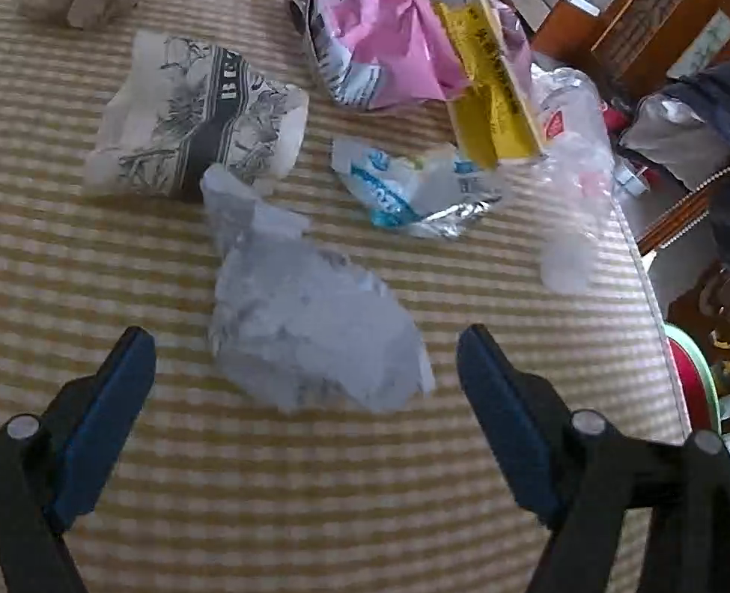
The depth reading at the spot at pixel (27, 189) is 16 centimeters.
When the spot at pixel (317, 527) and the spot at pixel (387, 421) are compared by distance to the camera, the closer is the spot at pixel (317, 527).
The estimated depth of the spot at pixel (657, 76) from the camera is 187 centimeters.
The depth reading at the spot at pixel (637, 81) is 197 centimeters.
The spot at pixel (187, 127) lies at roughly 17 centimeters from the camera.
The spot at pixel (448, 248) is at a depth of 24 centimeters.
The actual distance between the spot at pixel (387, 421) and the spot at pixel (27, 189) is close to 18 centimeters.
